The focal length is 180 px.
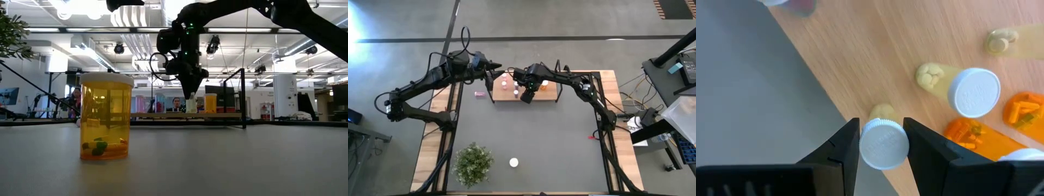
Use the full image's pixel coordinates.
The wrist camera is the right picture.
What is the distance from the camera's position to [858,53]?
0.138 m

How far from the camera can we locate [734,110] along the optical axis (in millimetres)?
183

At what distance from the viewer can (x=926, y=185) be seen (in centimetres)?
7.6

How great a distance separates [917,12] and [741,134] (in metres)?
0.213

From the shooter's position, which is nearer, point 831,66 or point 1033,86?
point 831,66

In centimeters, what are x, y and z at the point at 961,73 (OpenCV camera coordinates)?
(4.9, -1.3, 9.2)

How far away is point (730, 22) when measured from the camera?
16.1 cm

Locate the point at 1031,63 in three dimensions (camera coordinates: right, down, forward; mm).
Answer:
(146, -31, 157)

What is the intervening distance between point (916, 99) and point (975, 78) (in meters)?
0.067

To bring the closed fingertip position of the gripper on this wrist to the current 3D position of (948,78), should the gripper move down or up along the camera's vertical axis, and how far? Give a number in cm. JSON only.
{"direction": "up", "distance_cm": 3.0}

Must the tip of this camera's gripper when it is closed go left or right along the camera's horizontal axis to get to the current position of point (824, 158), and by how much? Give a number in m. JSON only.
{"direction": "left", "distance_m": 0.026}

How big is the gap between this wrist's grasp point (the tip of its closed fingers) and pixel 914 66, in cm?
6.4

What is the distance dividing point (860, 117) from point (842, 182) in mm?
92

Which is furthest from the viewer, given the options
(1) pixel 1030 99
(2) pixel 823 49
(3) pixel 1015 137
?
(3) pixel 1015 137

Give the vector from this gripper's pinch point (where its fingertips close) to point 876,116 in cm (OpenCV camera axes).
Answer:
(-0.4, -0.3, 4.2)

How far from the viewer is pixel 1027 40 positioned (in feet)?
0.386

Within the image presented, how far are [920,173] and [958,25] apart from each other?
12.0cm

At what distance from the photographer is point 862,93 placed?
0.147 m

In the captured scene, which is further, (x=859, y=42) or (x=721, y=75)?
(x=721, y=75)

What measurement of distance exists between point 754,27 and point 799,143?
0.420 feet

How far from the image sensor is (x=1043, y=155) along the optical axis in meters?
0.104

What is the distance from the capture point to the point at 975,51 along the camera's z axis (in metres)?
0.148

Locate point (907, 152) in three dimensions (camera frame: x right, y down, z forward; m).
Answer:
(0.020, 0.029, 0.093)

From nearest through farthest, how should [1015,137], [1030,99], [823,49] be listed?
1. [823,49]
2. [1030,99]
3. [1015,137]

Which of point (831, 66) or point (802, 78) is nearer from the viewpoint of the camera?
point (831, 66)

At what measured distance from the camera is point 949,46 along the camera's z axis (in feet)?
0.474
